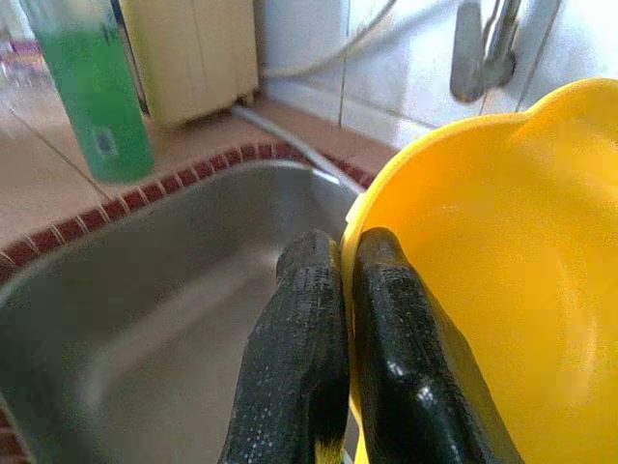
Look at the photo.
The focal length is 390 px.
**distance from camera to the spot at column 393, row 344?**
2.4 in

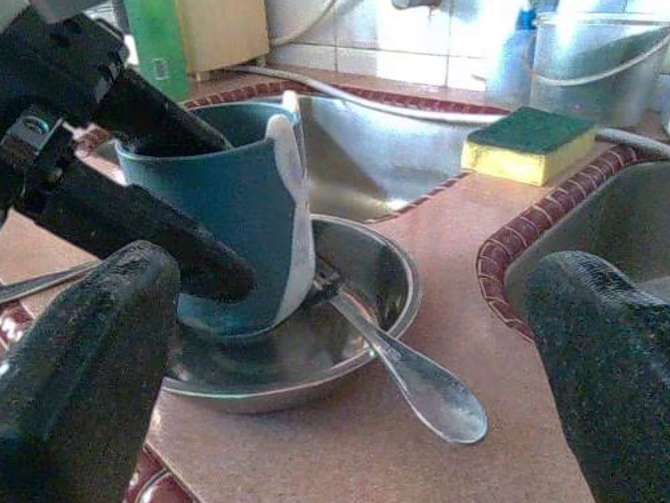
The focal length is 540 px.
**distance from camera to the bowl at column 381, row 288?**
10.1 in

